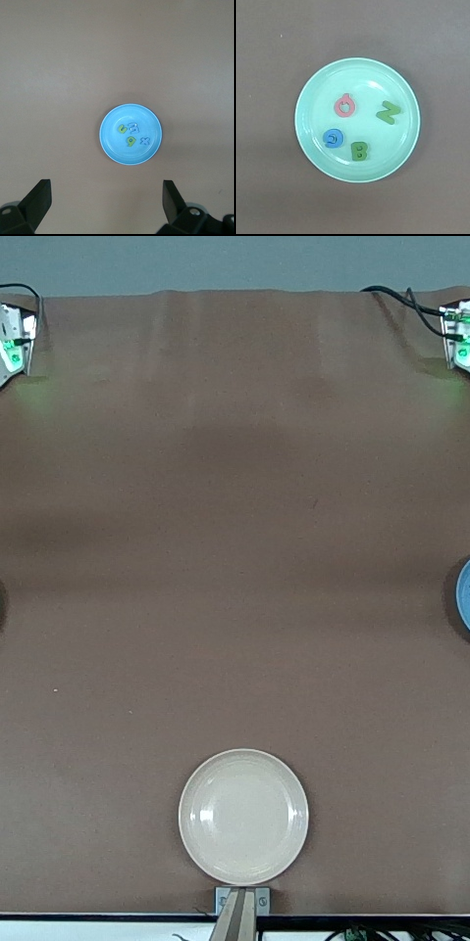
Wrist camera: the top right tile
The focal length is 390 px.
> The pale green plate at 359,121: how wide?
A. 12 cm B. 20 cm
B
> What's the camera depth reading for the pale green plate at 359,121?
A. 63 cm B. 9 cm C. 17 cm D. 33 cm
A
